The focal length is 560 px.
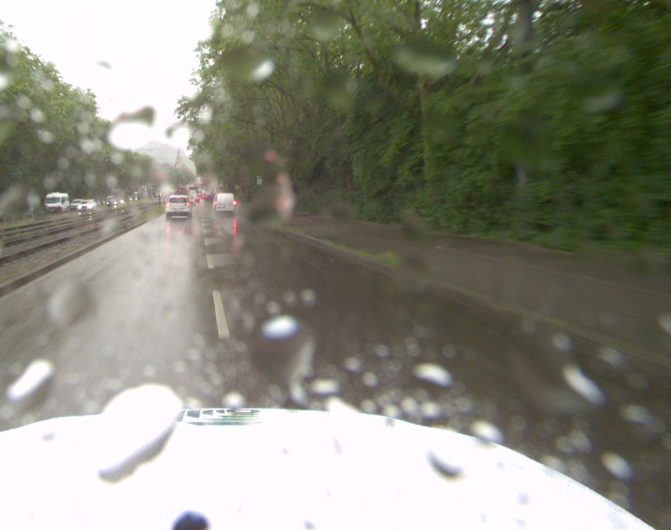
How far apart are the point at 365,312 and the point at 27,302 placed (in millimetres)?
4796

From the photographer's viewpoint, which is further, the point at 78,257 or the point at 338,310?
the point at 78,257

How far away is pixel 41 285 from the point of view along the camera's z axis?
904 cm

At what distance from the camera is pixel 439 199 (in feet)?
65.2

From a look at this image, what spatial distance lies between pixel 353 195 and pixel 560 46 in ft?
54.8

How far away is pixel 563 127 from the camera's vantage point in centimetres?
1275

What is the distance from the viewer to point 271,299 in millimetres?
8424

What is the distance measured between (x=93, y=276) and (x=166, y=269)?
5.37 ft

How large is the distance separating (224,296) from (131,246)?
391 inches

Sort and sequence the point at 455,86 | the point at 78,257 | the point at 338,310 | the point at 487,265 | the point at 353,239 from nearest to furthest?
the point at 338,310
the point at 487,265
the point at 78,257
the point at 353,239
the point at 455,86

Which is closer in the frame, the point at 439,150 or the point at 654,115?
the point at 654,115

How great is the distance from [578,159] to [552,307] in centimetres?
778

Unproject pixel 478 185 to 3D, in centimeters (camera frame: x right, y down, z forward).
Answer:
(392, -234, 1758)

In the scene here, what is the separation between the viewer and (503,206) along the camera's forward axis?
1690 centimetres

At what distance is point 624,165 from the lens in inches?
492

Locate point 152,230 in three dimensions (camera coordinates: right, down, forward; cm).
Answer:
(-851, -149, 2484)

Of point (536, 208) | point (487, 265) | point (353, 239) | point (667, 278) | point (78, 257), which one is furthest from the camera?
point (353, 239)

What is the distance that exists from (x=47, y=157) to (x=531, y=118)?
69432mm

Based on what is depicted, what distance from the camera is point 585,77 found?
42.8 ft

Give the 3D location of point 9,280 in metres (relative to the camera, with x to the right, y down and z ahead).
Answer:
(-5.63, 0.33, 8.86)

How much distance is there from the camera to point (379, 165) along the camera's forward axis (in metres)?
24.8

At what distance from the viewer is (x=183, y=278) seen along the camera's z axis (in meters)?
10.3
